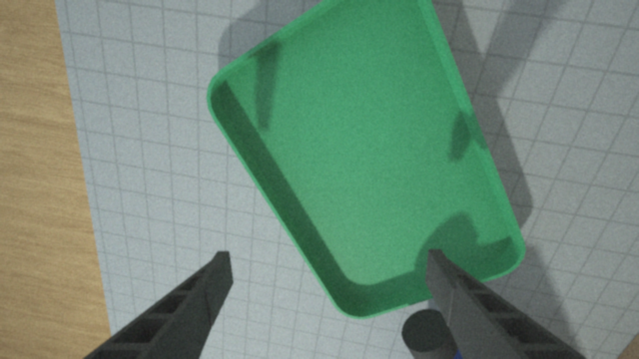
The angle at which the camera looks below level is 69°.
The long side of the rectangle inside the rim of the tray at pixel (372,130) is 178 mm.
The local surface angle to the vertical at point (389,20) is 90°.
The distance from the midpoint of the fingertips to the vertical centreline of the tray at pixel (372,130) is 44 mm.
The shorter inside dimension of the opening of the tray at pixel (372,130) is 120 mm.
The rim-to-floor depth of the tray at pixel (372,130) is 12 mm.
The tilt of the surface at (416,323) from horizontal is 90°.
